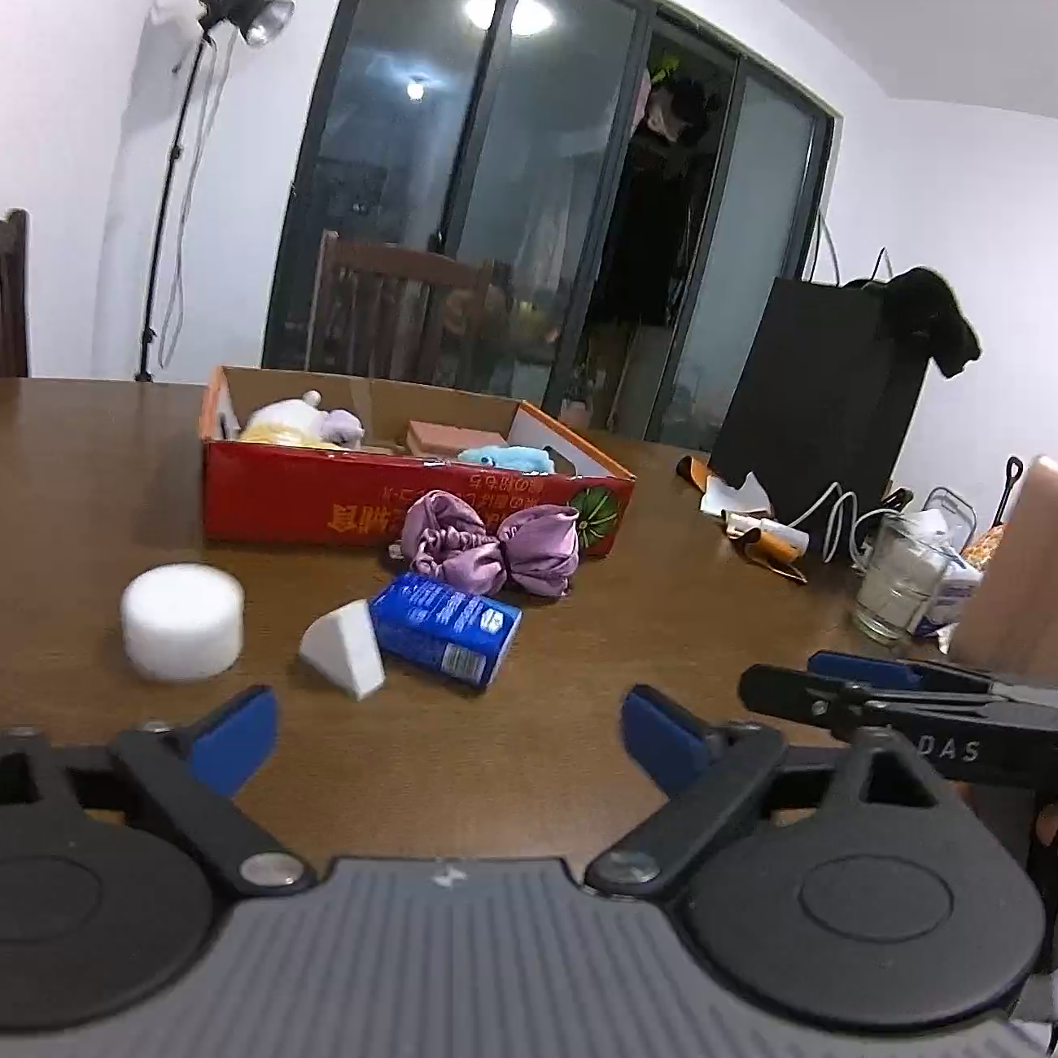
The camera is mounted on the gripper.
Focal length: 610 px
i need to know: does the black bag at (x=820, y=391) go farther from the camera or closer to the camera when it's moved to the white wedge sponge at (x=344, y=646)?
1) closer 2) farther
1) closer

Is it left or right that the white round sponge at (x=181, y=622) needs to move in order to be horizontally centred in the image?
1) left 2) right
2) right

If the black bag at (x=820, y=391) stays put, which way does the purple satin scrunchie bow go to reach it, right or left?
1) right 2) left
1) right

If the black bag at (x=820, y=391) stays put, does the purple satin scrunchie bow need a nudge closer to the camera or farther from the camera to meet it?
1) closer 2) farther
2) farther

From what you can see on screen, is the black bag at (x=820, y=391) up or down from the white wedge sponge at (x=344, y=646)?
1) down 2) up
2) up

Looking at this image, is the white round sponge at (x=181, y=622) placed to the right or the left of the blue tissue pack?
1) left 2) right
1) left

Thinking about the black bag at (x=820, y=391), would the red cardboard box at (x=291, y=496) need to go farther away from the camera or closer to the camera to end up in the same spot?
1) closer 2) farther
2) farther

